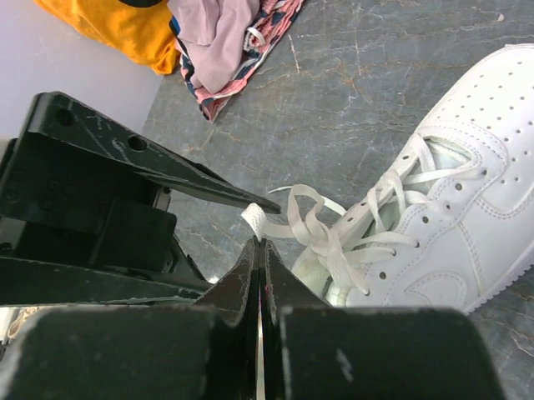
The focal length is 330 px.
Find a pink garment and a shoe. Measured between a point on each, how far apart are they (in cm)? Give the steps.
Pink garment: pixel (214, 25), depth ≈ 47.5 cm
Shoe: pixel (440, 235), depth ≈ 17.7 cm
Offset across the image ≈ 32.5 cm
Depth offset = 47.5 - 17.7 = 29.8 cm
Straight-line distance = √(offset across the image² + depth offset²) = √(32.5² + 29.8²) = 44.1 cm
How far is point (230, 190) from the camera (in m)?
0.170
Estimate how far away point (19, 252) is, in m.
0.149
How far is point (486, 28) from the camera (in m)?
0.250
